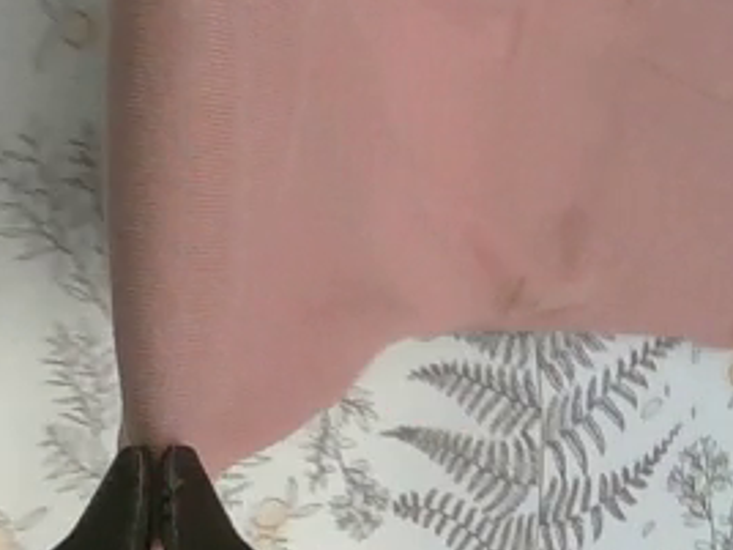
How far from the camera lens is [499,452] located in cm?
32.8

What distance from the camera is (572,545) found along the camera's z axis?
345 millimetres

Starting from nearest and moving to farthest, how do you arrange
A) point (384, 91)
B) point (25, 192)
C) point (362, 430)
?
point (25, 192) → point (384, 91) → point (362, 430)

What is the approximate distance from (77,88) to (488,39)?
11.1cm

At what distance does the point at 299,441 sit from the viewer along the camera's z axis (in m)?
0.299

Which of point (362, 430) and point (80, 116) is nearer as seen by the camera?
point (80, 116)

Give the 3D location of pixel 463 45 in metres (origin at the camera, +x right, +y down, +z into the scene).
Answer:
(0.024, -0.060, 0.296)

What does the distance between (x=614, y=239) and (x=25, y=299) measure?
0.166 meters

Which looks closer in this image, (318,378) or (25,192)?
(25,192)

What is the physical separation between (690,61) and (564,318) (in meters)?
0.080

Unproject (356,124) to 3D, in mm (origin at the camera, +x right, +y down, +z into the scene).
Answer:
(-3, -38, 280)

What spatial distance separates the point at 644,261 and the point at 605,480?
0.070 metres

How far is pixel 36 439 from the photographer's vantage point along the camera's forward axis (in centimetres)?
26.6

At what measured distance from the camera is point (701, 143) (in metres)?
0.332

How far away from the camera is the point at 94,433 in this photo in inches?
10.76

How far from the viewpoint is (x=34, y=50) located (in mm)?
253

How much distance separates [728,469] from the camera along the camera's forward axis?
1.205 ft

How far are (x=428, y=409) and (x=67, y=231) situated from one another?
0.117 m

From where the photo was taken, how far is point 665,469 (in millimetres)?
356

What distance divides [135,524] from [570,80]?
0.233 meters

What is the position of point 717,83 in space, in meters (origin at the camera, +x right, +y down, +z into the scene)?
(0.098, -0.054, 0.332)

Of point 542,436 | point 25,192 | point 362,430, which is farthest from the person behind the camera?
point 542,436

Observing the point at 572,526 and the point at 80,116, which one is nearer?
the point at 80,116
